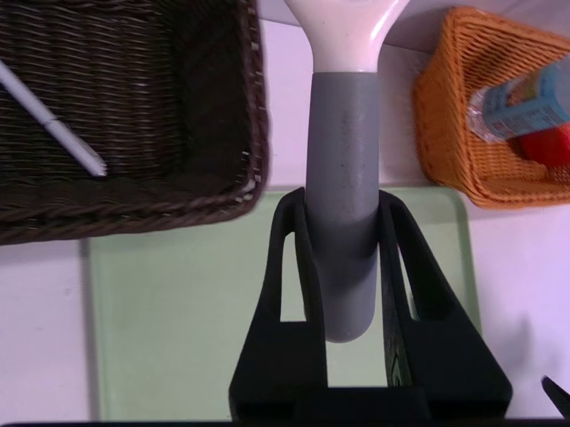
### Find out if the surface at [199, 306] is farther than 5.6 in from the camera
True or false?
true

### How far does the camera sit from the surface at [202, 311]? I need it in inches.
Roughly 12.3 in from the viewpoint.

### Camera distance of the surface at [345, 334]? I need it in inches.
I'd say 5.0 in.

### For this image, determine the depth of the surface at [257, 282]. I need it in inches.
It's 13.1 in away.

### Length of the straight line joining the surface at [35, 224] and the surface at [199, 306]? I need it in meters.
Just about 0.151 m.

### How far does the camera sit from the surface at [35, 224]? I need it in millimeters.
Around 187 mm.

